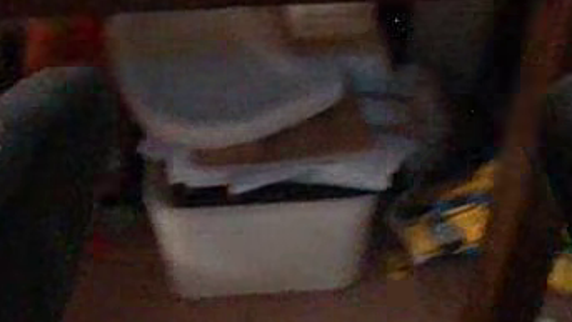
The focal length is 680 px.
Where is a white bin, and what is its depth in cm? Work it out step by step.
Pixel: (259, 249)
Endpoints: (154, 229), (362, 256)
Apparent span = sqrt((362 - 154)^2 + (256 - 229)^2) = 210 px
True span: about 29.6 cm
Distance = focal length * true span / apparent span = 680 * 29.6 / 210 = 95.8 cm
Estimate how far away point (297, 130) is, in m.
0.910
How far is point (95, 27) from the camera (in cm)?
105.4
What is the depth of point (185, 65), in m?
0.987
